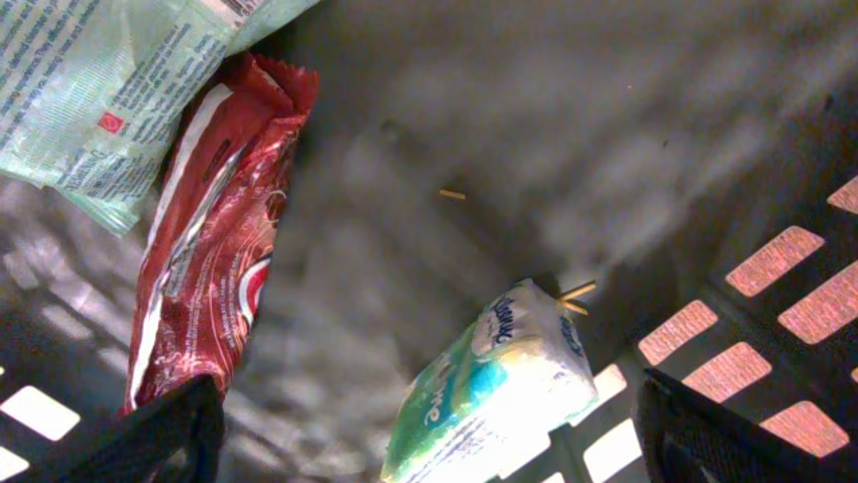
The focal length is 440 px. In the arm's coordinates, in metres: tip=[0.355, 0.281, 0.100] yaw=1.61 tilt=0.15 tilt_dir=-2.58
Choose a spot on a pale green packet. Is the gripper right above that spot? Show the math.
Pale green packet: at (109, 93)
Where the gripper would land: (442, 262)
Error right in the image ≈ -0.092 m
Error up in the image ≈ 0.063 m
Image right, in the arm's axes = (cos(yaw), sin(yaw)) = (cos(1.61), sin(1.61)) = (-0.039, 0.999)
Image up, in the arm's axes = (-sin(yaw), cos(yaw)) = (-0.999, -0.039)
Move = error right × image right + error up × image up = -0.092 × (-0.039, 0.999) + 0.063 × (-0.999, -0.039) = (-0.059, -0.094) m
Goal = tip + move = (0.355, 0.281) + (-0.059, -0.094) = (0.296, 0.187) m
Length of the move = √((-0.059)² + (-0.094)²) = 0.111 m
Lined up (within 0.02 m)? 0.111 ≥ 0.02, so no
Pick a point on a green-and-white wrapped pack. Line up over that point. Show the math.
Green-and-white wrapped pack: at (496, 389)
Where the gripper would land: (442, 262)
Error right in the image ≈ 0.018 m
Error up in the image ≈ -0.019 m
Image right, in the arm's axes = (cos(yaw), sin(yaw)) = (cos(1.61), sin(1.61)) = (-0.039, 0.999)
Image up, in the arm's axes = (-sin(yaw), cos(yaw)) = (-0.999, -0.039)
Move = error right × image right + error up × image up = 0.018 × (-0.039, 0.999) + (-0.019) × (-0.999, -0.039) = (0.018, 0.019) m
Goal = tip + move = (0.355, 0.281) + (0.018, 0.019) = (0.373, 0.300) m
Length of the move = √(0.018² + 0.019²) = 0.026 m
Lined up before the move (within 0.02 m)? 0.026 ≥ 0.02, so no
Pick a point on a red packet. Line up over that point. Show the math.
Red packet: at (201, 269)
Where the gripper would land: (442, 262)
Error right in the image ≈ -0.084 m
Error up in the image ≈ 0.004 m
Image right, in the arm's axes = (cos(yaw), sin(yaw)) = (cos(1.61), sin(1.61)) = (-0.039, 0.999)
Image up, in the arm's axes = (-sin(yaw), cos(yaw)) = (-0.999, -0.039)
Move = error right × image right + error up × image up = -0.084 × (-0.039, 0.999) + 0.004 × (-0.999, -0.039) = (-0.001, -0.084) m
Goal = tip + move = (0.355, 0.281) + (-0.001, -0.084) = (0.354, 0.197) m
Length of the move = √((-0.001)² + (-0.084)²) = 0.084 m
Lined up before the move (within 0.02 m)? 0.084 ≥ 0.02, so no
